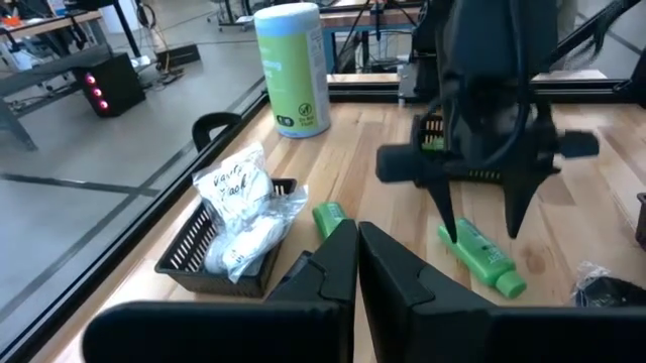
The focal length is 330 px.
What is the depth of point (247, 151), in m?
0.417
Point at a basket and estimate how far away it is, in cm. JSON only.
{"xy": [180, 262], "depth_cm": 35.5}
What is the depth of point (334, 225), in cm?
39.0
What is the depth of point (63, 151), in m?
2.820
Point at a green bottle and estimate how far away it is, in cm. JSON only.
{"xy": [492, 266], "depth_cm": 31.7}
